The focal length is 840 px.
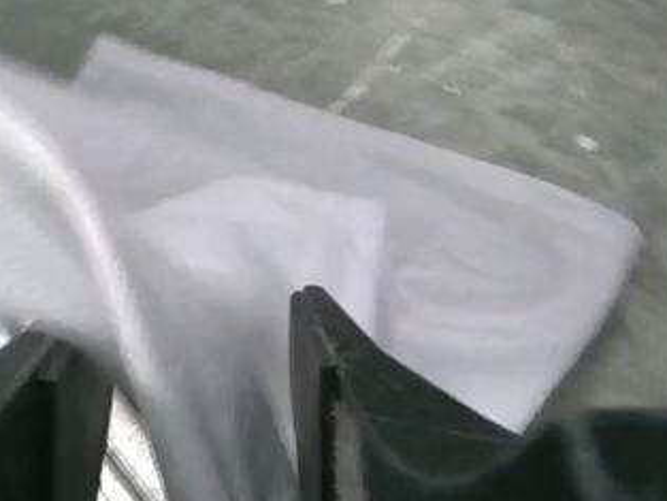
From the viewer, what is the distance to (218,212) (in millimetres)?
459

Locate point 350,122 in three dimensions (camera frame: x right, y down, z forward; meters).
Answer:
(0.009, -0.073, 0.476)

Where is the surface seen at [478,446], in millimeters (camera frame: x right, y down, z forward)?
(13, 17, 78)

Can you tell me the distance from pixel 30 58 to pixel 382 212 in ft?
0.90

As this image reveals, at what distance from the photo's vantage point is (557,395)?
413 mm

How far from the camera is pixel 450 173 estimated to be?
1.491 ft

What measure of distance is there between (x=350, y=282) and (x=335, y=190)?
0.06 meters

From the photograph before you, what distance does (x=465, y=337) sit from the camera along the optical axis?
1.396 feet

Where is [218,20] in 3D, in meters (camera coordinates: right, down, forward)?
(-0.072, -0.145, 0.514)

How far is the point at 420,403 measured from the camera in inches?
3.59

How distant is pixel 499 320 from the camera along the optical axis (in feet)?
1.39

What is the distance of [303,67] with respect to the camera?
49.2cm

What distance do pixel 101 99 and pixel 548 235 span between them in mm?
285

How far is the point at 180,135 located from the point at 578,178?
8.90 inches

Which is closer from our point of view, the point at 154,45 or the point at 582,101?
the point at 582,101

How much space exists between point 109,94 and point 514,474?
516 millimetres

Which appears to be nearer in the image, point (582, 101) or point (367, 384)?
point (367, 384)

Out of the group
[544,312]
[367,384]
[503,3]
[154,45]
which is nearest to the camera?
[367,384]

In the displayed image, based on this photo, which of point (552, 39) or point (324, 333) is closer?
point (324, 333)

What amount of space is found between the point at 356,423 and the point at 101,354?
5.8cm

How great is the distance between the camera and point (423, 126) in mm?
465

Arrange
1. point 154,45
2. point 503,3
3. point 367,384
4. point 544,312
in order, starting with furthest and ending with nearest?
point 154,45 > point 503,3 > point 544,312 > point 367,384

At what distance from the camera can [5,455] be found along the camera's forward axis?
0.08 m
